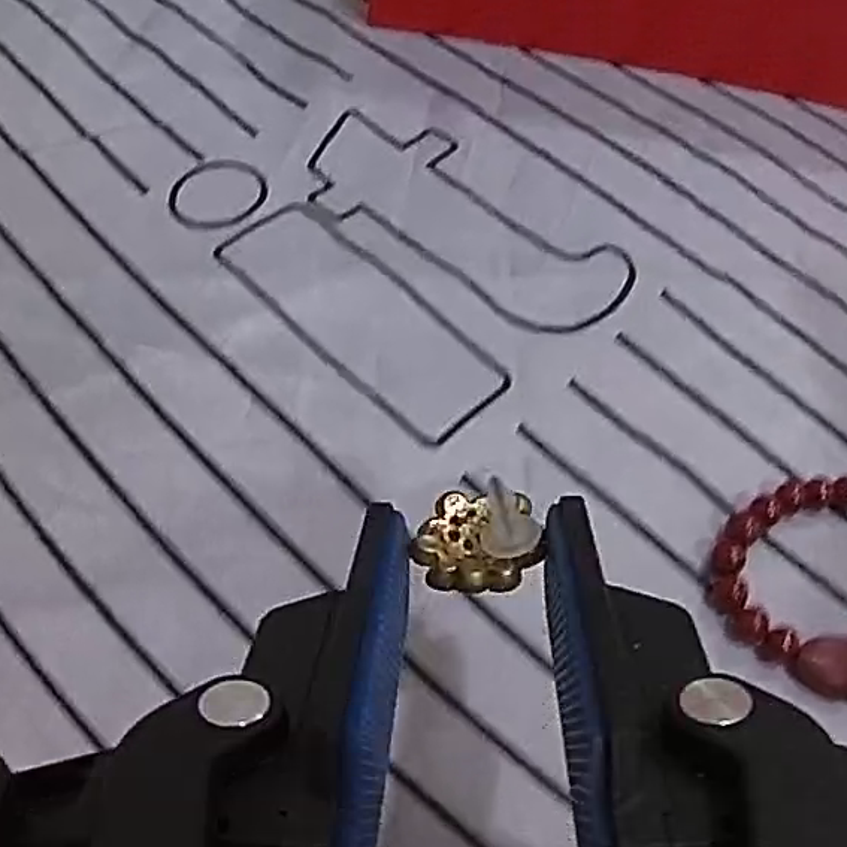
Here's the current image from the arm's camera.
[request] The open red box near [696, 38] would linger in the frame longest under a pan in which direction, left or right?
[reply] right
[request] Would cropping away the left half of the photo leave the part of the open red box near [696, 38] in it?
[reply] yes
